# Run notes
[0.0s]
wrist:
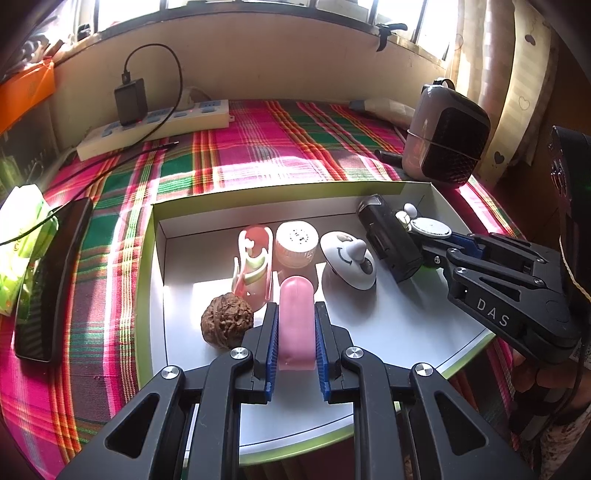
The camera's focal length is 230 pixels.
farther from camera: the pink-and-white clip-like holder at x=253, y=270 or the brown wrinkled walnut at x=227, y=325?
The pink-and-white clip-like holder.
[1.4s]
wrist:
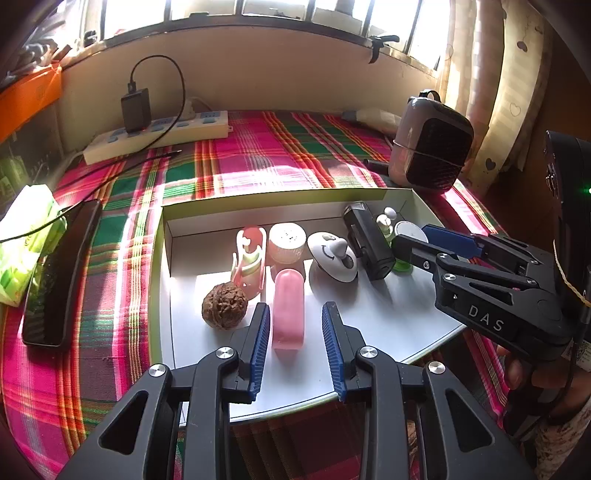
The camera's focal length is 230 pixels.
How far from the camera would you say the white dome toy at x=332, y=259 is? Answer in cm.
15.6 cm.
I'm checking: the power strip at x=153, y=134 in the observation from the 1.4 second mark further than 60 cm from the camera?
Nope.
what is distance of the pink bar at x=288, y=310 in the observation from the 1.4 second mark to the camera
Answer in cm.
12.6 cm.
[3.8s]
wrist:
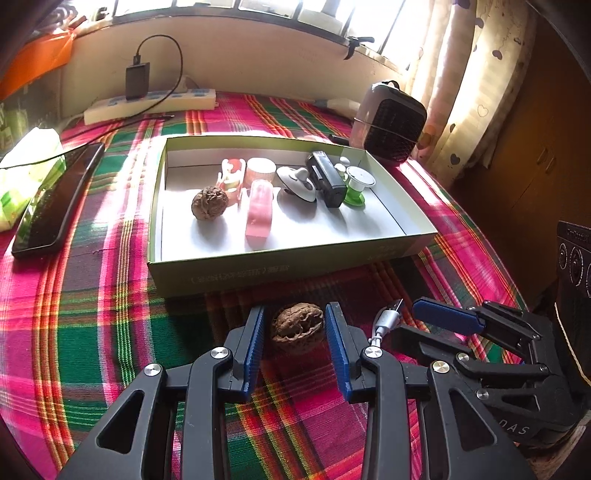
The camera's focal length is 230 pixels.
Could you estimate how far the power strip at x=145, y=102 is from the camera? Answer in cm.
25.8 cm.
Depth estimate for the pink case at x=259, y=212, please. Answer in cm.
15.7 cm.
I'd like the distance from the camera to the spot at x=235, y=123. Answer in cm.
29.8 cm.
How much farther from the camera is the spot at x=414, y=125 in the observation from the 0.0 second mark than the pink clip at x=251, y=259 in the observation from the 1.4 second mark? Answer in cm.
5.8 cm.
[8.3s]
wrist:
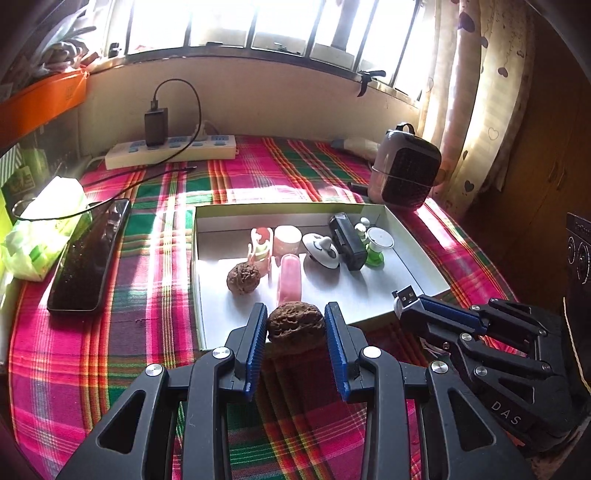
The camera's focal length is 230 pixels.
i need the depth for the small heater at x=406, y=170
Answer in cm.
31.0 cm.
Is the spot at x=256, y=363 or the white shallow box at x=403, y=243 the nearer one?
The spot at x=256, y=363.
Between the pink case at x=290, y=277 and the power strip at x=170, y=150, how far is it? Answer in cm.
32.0 cm.
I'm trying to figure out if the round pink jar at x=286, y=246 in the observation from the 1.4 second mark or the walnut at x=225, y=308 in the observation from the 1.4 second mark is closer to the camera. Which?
The walnut.
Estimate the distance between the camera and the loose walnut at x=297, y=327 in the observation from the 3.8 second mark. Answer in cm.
11.0 cm.
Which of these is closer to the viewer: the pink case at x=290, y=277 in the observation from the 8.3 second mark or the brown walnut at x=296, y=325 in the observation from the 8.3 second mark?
The brown walnut.
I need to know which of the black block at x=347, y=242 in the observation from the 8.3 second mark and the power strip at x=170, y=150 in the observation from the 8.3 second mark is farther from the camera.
The power strip.
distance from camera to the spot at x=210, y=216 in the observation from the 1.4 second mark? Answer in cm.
17.0 cm.
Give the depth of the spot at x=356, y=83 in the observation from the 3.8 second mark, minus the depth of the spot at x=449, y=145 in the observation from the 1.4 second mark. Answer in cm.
27.5 cm.
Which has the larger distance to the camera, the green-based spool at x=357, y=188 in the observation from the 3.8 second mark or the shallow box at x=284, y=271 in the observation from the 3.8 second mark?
The green-based spool.
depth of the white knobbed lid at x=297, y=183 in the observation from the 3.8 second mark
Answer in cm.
19.6 cm.
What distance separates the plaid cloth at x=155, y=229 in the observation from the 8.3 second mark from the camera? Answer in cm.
22.1 cm.
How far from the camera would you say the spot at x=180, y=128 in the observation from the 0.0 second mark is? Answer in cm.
25.3 cm.
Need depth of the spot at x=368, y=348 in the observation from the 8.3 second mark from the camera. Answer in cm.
8.0 cm.
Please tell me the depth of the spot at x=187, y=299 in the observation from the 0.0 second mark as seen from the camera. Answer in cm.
12.6 cm.
